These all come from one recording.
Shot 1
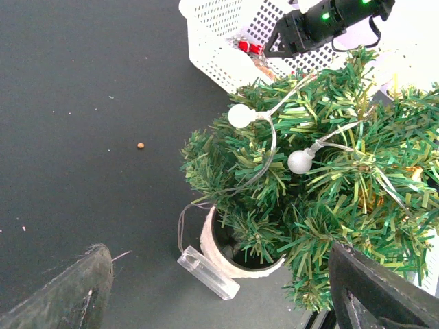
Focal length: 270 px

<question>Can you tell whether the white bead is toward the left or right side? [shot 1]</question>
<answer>Right</answer>
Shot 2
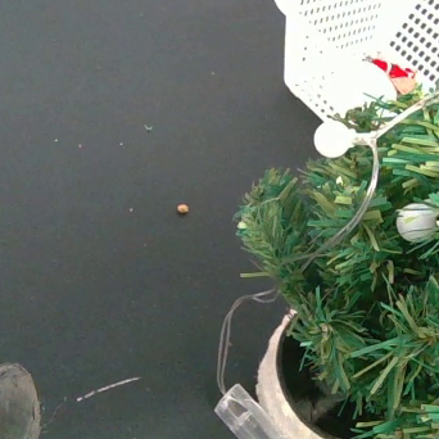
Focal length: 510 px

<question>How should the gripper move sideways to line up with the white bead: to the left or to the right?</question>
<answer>Right</answer>
